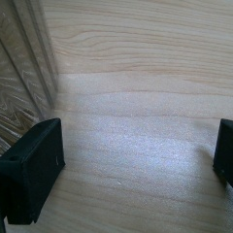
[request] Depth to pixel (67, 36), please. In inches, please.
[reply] 5.9 in
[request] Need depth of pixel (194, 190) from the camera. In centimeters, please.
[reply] 9.7 cm
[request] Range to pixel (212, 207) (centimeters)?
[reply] 9.4 cm
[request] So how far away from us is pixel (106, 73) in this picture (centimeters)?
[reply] 13.2 cm
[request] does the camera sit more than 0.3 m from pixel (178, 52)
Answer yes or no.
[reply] no
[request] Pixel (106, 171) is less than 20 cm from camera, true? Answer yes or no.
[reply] yes
